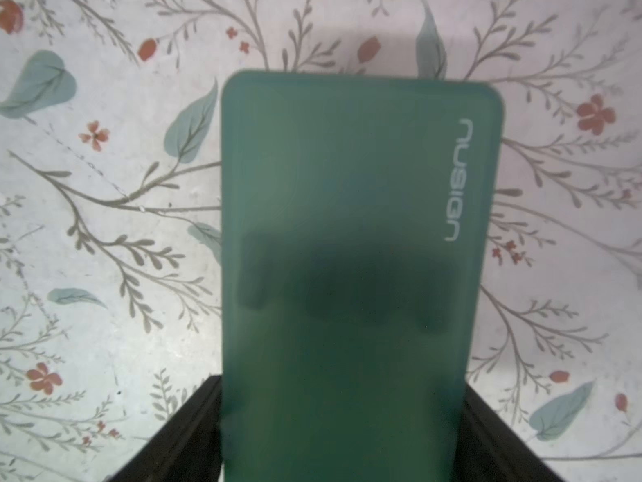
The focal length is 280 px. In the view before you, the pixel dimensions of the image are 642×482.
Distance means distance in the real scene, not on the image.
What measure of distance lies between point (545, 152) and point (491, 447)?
10.1cm

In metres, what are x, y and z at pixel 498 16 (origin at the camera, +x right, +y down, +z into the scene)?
(0.067, -0.079, 0.100)

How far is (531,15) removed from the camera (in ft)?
0.325

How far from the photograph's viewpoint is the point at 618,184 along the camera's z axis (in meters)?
0.106

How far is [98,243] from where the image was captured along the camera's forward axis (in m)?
0.118

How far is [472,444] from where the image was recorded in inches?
2.93

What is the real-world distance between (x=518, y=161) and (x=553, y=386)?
3.75 inches

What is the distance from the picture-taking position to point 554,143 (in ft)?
0.345

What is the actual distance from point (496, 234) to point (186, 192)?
0.420ft

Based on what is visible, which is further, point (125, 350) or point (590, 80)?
point (125, 350)

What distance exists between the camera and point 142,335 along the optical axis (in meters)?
0.124

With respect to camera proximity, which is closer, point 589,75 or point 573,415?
point 589,75

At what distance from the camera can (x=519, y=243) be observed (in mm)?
111

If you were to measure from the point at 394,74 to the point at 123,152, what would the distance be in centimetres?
11.1

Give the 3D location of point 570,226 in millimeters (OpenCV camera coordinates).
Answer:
(104, -6, 109)

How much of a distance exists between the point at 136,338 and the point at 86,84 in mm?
97

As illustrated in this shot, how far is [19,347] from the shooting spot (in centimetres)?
12.6

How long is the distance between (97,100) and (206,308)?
87mm

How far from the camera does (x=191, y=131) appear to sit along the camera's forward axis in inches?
4.33

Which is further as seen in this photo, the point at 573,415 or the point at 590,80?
the point at 573,415

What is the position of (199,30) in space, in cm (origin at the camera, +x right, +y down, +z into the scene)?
(-4.6, -7.4, 10.4)
